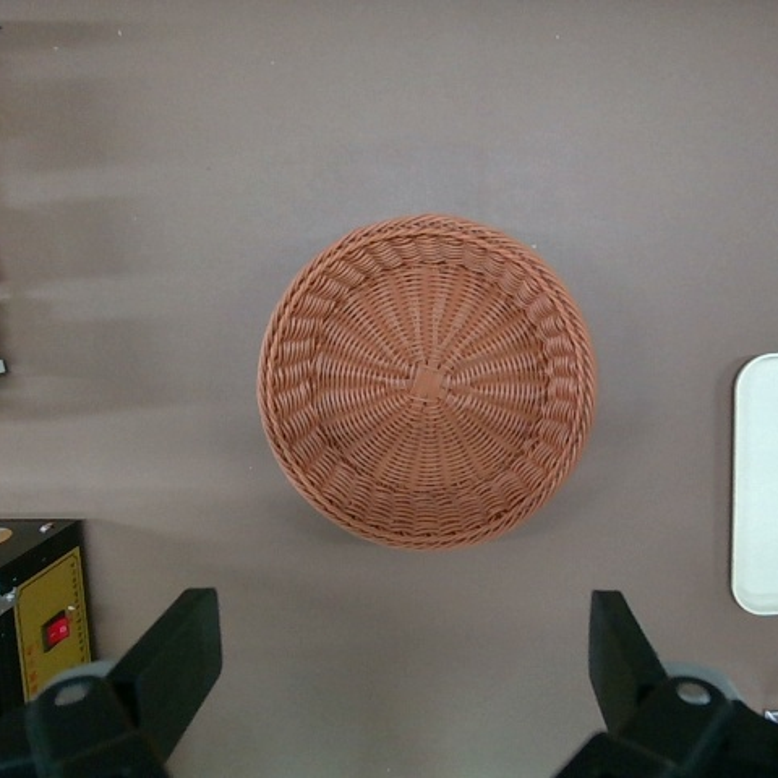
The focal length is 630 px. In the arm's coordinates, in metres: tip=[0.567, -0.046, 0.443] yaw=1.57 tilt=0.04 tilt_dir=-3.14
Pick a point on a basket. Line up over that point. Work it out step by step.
Basket: pixel (425, 381)
Going straight down, the gripper lands at: (441, 395)
Offset right in the image: about -0.015 m
Offset up in the image: about 0.013 m
Image right, in the arm's axes = (cos(yaw), sin(yaw)) = (cos(1.57), sin(1.57)) = (0.001, 1.000)
Image up, in the arm's axes = (-sin(yaw), cos(yaw)) = (-1.000, 0.001)
Move = offset right * image right + offset up * image up = -0.015 * (0.001, 1.000) + 0.013 * (-1.000, 0.001) = (-0.013, -0.015) m
Target = tip + move = (0.567, -0.046) + (-0.013, -0.015) = (0.554, -0.061) m
Distance to move = sqrt((-0.013)^2 + (-0.015)^2) = 0.01985 m
Lined up to begin with (within 0.02 m)? 0.01985 < 0.02, so yes
